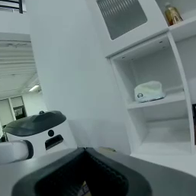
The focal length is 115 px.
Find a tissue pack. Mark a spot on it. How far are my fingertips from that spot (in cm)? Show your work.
Where the fingertips would meet: at (80, 147), depth ≈ 10.7 cm
Tissue pack: at (149, 90), depth ≈ 46.4 cm
Forward = object depth - fingertip depth = 46.4 - 10.7 = 35.7 cm
Right of the fingertips ≈ 27.2 cm
Down from the fingertips ≈ -6.3 cm
Distance = sqrt(forward^2 + right^2 + down^2) = sqrt(35.7^2 + 27.2^2 + (-6.3)^2) = 45.3 cm
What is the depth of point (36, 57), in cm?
165.5
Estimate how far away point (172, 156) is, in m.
0.396
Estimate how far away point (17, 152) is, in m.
0.117
